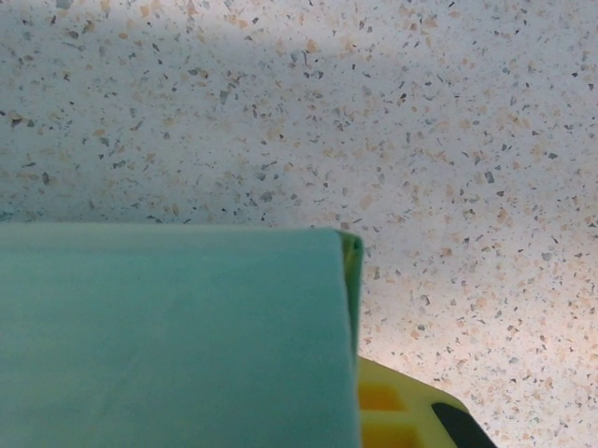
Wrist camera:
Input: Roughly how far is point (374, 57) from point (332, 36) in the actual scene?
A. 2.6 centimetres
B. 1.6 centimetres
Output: B
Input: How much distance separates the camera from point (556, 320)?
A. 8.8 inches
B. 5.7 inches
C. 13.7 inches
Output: B
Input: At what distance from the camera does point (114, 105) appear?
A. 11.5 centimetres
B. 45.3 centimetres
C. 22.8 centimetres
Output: A
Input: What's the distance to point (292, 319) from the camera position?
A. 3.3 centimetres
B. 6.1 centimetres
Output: B
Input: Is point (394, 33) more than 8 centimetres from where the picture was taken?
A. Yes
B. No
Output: A
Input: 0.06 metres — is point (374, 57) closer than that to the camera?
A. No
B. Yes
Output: A
